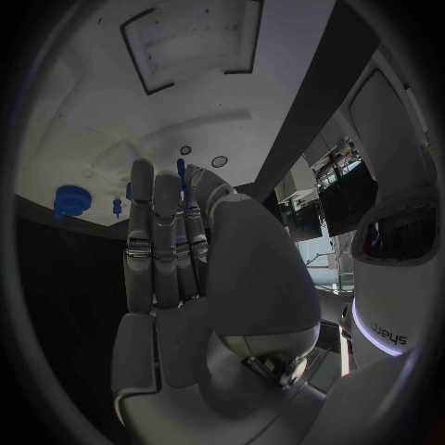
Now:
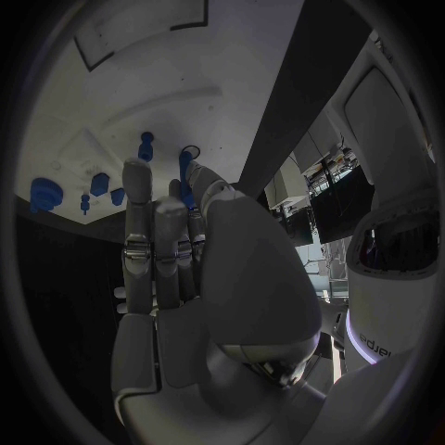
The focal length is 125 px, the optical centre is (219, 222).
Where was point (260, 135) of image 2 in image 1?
[276, 144]
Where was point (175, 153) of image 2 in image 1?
[207, 163]
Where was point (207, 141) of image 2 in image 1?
[234, 152]
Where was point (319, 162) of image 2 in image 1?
[327, 156]
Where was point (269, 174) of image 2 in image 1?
[281, 174]
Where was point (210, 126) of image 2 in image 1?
[238, 141]
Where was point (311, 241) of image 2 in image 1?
[320, 234]
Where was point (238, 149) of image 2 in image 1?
[258, 156]
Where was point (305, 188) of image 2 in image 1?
[313, 181]
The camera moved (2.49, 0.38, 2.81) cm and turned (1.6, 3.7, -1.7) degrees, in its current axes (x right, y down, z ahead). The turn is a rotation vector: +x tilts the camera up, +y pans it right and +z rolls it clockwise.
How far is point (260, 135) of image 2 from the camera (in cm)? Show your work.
Same point in image 1: (276, 144)
Lens distortion: too large to triangulate
Depth ≈ 14.5 cm
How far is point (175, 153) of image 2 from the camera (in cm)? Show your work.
Same point in image 1: (207, 163)
Lens distortion: too large to triangulate
Depth ≈ 13.0 cm
